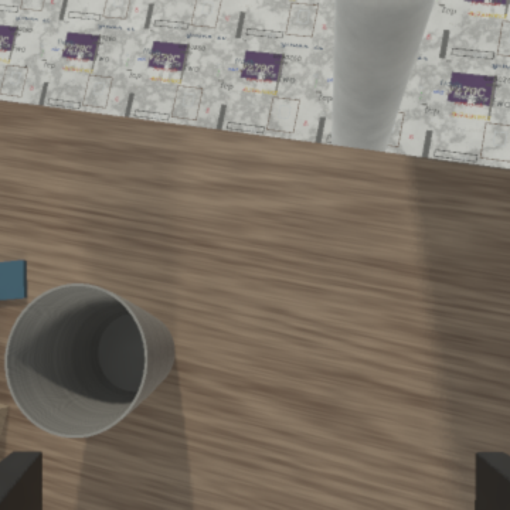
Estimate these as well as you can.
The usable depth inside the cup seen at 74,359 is 3 inches.
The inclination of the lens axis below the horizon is 80°.
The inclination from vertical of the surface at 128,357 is 90°.
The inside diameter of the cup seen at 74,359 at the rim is 3 inches.
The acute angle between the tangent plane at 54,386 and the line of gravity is 7°.
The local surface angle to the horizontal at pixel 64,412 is 83°.
